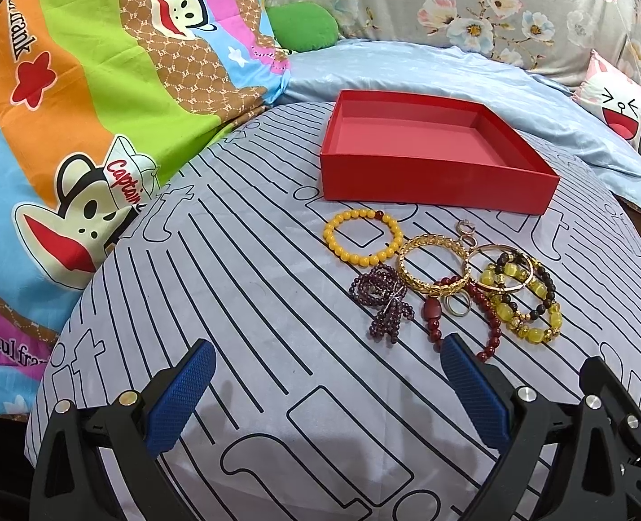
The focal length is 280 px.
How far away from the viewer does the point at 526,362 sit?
0.14m

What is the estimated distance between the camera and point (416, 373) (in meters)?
0.15

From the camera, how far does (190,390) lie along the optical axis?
88 mm

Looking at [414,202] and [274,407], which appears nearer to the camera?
[274,407]

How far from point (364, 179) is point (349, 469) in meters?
0.22

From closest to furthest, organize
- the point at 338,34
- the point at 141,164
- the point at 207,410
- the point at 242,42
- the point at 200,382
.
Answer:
1. the point at 200,382
2. the point at 207,410
3. the point at 141,164
4. the point at 242,42
5. the point at 338,34

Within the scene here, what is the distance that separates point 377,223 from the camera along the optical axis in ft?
0.77

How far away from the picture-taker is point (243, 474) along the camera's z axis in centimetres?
11.3

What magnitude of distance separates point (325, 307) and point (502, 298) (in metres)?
0.13

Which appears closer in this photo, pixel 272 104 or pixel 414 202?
pixel 414 202

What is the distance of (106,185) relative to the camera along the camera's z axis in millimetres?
257

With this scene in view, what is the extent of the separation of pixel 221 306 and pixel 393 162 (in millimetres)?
177

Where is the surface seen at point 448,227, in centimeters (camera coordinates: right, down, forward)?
(11.3, -2.9, 22.5)

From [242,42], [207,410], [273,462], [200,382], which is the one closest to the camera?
[200,382]

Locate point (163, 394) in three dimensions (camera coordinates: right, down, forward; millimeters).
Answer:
(-51, 43, 71)

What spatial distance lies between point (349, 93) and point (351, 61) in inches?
16.10

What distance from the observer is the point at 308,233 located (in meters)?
0.23

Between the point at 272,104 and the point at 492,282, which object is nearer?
the point at 492,282

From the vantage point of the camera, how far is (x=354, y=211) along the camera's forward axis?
0.789 ft

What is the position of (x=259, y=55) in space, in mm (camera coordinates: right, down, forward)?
(-160, -527, 555)

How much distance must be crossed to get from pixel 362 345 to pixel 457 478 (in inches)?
4.07

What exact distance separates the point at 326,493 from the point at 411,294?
14.1cm

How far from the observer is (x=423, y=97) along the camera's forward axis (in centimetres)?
35.9
